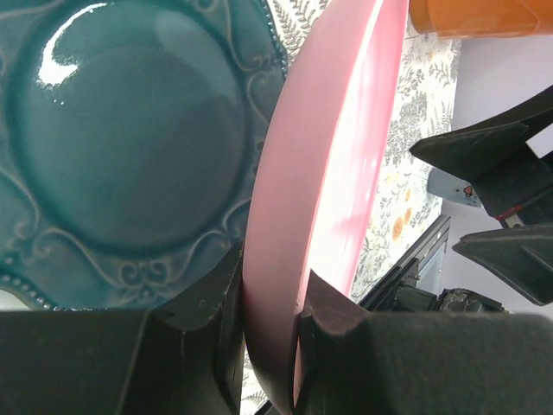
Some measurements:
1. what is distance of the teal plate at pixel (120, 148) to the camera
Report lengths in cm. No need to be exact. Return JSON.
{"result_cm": 17}
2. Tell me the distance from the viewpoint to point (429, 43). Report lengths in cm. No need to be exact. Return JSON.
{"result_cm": 47}
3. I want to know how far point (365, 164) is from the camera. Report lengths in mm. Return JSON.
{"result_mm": 242}
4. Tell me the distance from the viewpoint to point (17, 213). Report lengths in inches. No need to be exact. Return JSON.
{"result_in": 5}
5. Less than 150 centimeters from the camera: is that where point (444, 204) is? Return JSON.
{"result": true}
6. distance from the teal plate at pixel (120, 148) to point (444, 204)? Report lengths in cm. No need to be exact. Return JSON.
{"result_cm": 75}
